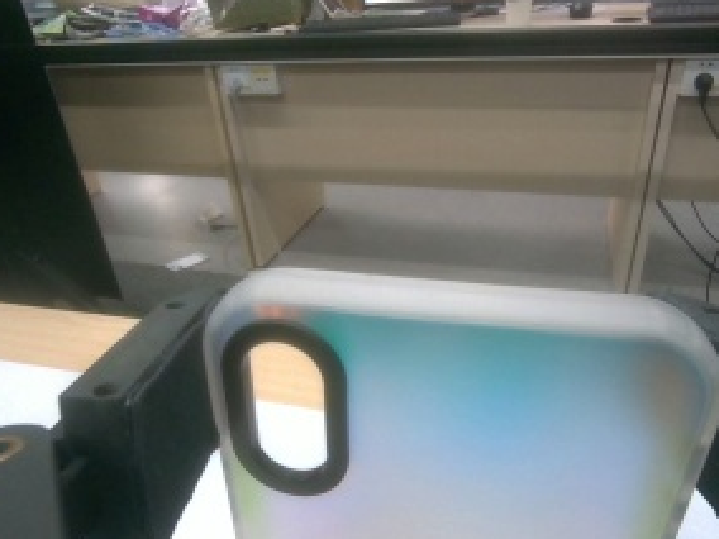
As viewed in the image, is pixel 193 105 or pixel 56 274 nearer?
pixel 56 274

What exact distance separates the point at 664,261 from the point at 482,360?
192.3cm

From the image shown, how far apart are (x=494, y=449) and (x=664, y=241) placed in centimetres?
196.1

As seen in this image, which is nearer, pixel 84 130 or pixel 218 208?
pixel 84 130

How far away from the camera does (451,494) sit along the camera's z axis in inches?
3.27

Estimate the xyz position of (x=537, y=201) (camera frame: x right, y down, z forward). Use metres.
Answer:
(0.751, -0.287, 2.289)

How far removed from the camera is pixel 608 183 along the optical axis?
56.19 inches

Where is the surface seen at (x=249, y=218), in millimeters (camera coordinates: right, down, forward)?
(-358, -164, 1819)

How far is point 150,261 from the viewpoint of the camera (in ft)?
6.673

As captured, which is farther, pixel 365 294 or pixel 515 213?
pixel 515 213

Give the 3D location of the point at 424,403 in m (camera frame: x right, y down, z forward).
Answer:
(0.009, 0.019, 0.077)

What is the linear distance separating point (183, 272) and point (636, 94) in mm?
1483

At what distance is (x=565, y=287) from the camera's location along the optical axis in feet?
5.474

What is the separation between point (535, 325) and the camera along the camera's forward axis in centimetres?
7.1

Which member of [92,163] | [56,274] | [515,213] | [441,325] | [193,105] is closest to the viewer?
[441,325]

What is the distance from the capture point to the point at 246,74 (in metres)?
1.559

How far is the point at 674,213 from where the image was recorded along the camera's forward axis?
1697 mm

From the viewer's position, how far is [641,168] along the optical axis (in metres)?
1.360

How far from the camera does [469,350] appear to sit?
7.3 cm

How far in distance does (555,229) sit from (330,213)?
88.8 cm

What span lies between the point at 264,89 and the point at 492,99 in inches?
24.89

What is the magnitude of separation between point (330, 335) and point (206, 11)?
1820mm

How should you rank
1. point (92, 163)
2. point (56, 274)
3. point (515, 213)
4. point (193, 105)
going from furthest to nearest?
point (515, 213) → point (92, 163) → point (193, 105) → point (56, 274)
